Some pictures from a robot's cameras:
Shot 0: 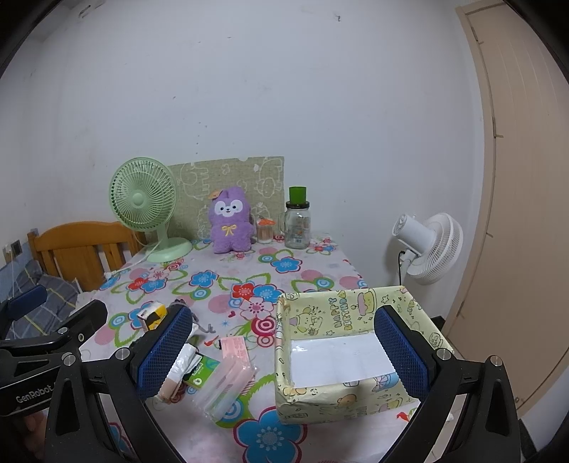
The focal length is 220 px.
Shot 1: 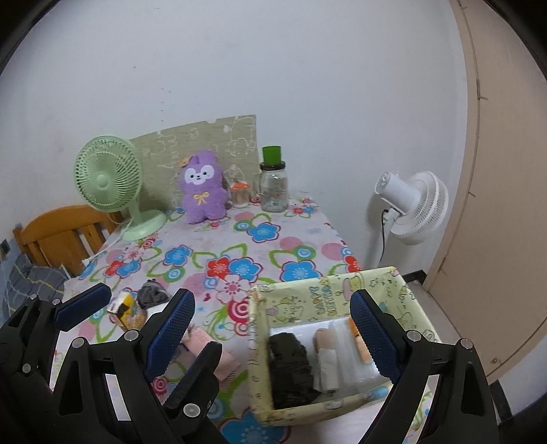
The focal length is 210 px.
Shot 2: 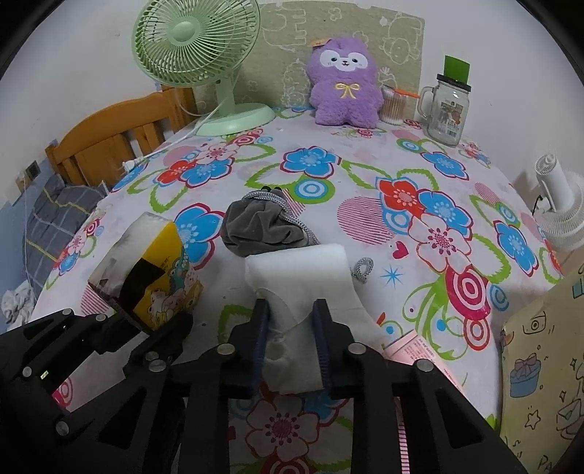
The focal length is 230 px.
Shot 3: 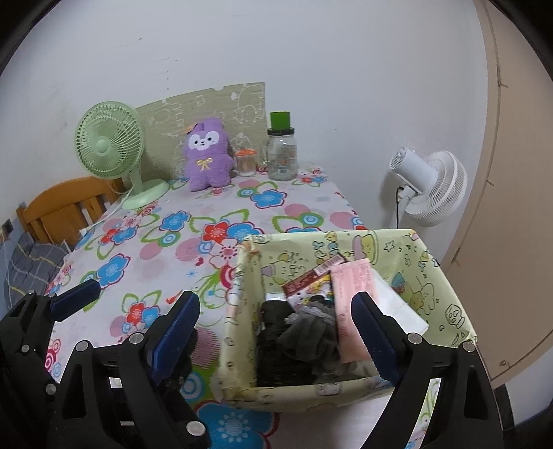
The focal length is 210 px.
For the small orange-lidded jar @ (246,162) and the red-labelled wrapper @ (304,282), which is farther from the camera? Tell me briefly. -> The small orange-lidded jar is further away.
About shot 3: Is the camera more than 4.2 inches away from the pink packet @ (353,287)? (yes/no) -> yes
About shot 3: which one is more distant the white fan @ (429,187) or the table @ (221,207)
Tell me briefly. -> The white fan is the farther one.
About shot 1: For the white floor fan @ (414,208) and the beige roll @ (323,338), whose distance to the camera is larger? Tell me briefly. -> Probably the white floor fan.
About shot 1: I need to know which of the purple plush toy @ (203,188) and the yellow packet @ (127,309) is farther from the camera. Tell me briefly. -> The purple plush toy sits farther back.
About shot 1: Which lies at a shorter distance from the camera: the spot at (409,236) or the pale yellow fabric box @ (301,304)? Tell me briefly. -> The pale yellow fabric box @ (301,304) is closer to the camera.
